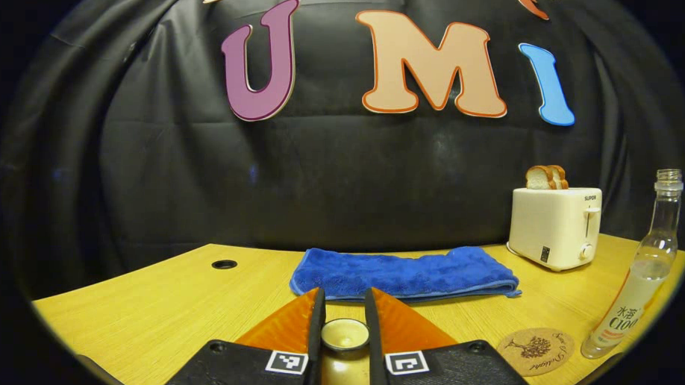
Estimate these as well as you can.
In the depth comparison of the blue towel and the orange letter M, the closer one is the blue towel.
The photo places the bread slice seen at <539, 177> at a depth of 37.2 cm.
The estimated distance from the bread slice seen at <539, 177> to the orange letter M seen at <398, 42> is 43.6 cm.
